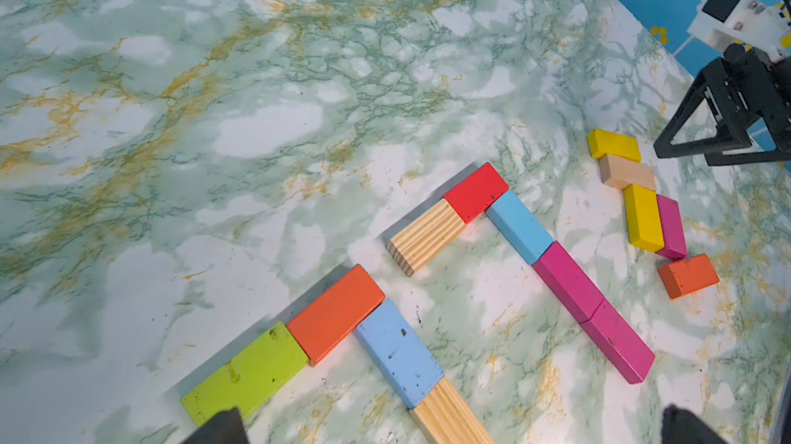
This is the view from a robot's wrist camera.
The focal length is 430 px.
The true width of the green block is 1.2 in.
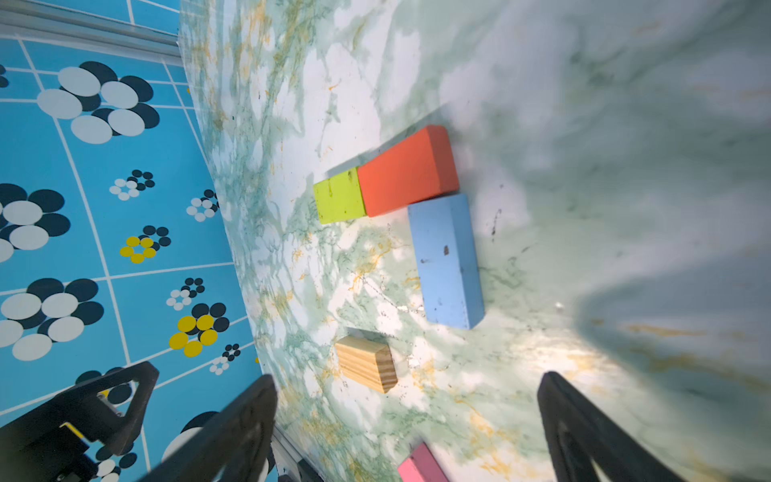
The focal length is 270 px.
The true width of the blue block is 1.2 in.
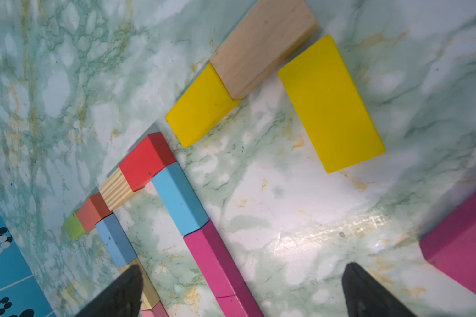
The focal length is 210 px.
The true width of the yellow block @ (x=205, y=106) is 1.2 in.
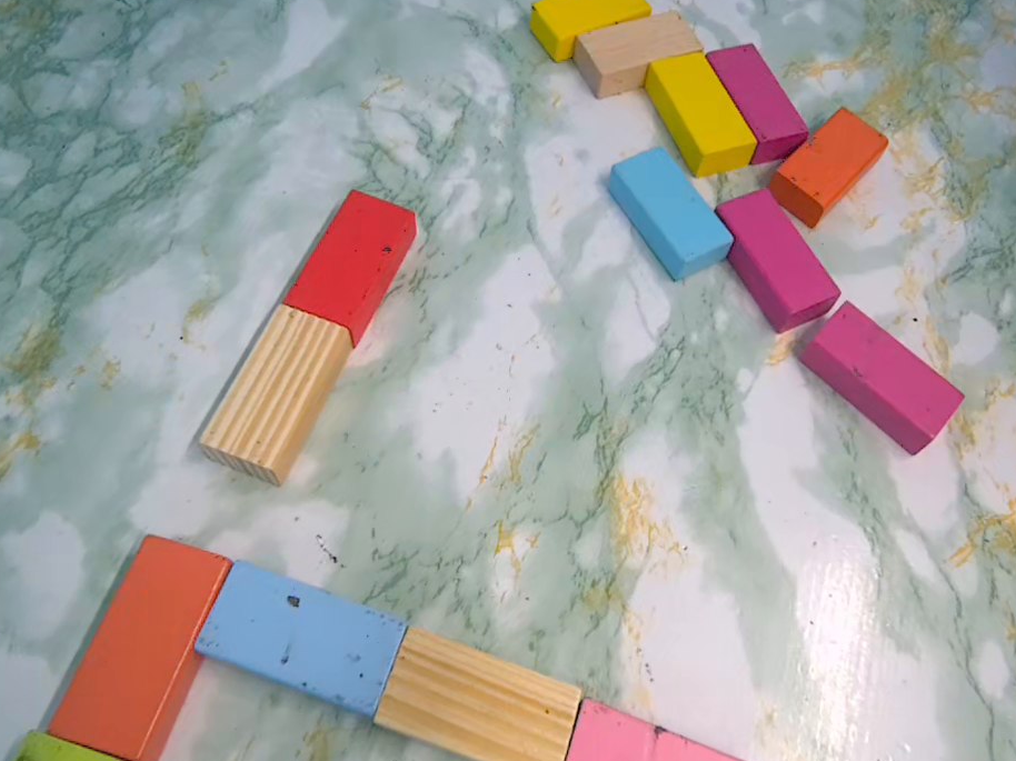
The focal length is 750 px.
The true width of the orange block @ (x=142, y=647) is 1.3 in.
